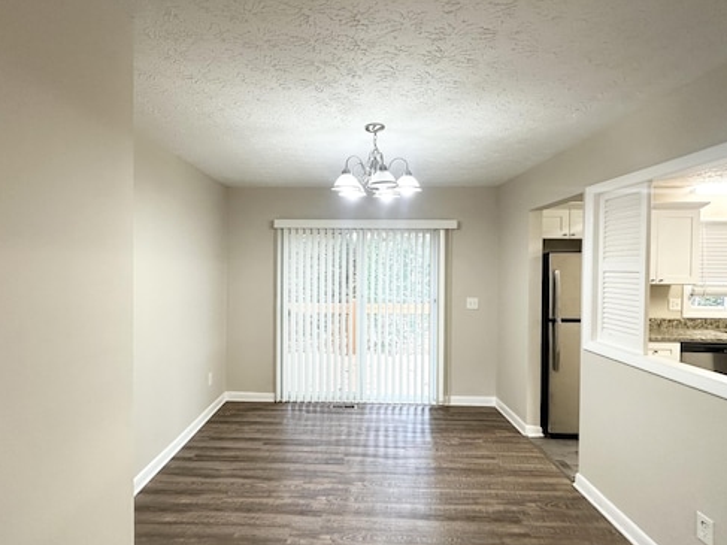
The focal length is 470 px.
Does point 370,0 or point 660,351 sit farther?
point 660,351

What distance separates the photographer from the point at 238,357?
549 cm

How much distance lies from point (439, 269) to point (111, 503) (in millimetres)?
4348

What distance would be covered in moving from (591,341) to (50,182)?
3.29 meters

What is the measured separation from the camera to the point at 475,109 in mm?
2676

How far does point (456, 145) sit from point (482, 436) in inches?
105

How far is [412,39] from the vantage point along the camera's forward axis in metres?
1.81

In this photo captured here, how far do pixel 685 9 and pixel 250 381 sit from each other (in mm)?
5045

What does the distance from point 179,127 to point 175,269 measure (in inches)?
50.8

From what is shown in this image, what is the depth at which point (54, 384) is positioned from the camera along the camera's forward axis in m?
1.22

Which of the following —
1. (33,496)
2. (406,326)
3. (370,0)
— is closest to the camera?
(33,496)

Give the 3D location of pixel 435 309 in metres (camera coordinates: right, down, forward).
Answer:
(0.81, 0.43, 5.47)

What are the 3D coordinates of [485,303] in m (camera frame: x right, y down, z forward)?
(1.40, 0.36, 5.49)

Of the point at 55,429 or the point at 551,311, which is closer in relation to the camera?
the point at 55,429

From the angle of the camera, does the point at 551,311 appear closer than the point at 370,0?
No

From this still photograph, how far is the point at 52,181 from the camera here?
1.20m

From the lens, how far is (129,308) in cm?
165

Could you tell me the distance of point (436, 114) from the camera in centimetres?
274

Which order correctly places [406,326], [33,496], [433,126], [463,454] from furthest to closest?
[406,326], [463,454], [433,126], [33,496]

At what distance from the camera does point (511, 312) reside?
5018 mm

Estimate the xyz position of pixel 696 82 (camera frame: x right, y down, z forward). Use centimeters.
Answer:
(153, -88, 226)

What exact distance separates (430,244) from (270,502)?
3306mm

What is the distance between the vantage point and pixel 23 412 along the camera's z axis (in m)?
1.09
